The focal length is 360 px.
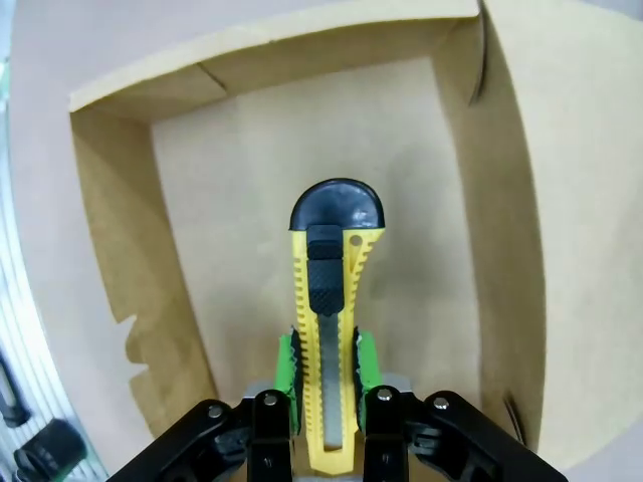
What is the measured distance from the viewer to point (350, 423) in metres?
0.155

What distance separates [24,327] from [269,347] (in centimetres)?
43.2

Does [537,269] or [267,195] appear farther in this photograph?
[267,195]

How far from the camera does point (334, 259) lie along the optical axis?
0.460 ft

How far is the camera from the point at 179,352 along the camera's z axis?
19.4cm

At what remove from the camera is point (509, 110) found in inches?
4.89

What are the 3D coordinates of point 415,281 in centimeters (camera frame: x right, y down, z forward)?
(5.6, 1.9, 21.6)

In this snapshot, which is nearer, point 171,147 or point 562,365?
point 562,365

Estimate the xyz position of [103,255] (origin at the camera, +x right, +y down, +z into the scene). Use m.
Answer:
(-0.097, 0.002, 0.143)

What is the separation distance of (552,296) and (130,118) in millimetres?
227

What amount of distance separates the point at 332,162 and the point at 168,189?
0.105 meters

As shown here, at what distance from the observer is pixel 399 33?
5.33 inches

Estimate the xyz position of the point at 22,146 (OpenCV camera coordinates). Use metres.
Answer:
(-0.244, -0.085, 0.217)

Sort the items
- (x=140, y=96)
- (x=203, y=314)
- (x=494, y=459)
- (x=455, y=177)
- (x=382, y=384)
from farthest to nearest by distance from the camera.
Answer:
(x=203, y=314)
(x=455, y=177)
(x=140, y=96)
(x=382, y=384)
(x=494, y=459)

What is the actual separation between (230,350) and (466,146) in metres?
0.191

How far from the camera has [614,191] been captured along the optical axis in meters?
0.121

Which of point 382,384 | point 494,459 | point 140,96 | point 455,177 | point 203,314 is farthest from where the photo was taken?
point 203,314

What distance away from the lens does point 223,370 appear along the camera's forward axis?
23.1cm

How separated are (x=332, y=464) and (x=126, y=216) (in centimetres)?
16.1

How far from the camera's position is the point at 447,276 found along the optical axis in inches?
8.46

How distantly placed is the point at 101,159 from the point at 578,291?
223 mm

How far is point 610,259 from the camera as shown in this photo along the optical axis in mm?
125

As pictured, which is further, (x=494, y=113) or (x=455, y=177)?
(x=455, y=177)
